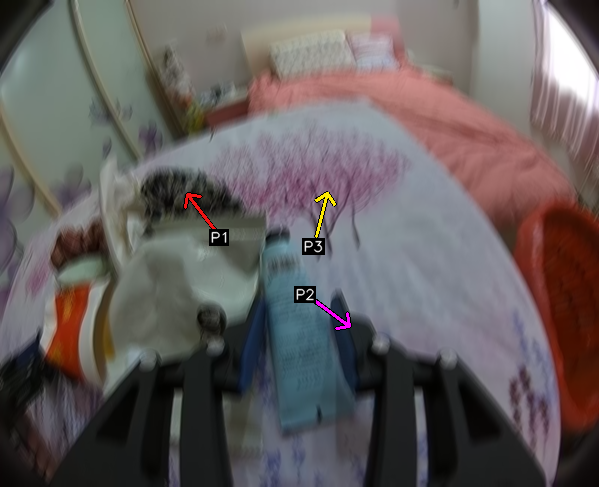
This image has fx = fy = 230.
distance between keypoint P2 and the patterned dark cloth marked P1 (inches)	5.4
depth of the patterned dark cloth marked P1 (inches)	5.9
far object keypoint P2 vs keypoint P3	keypoint P3
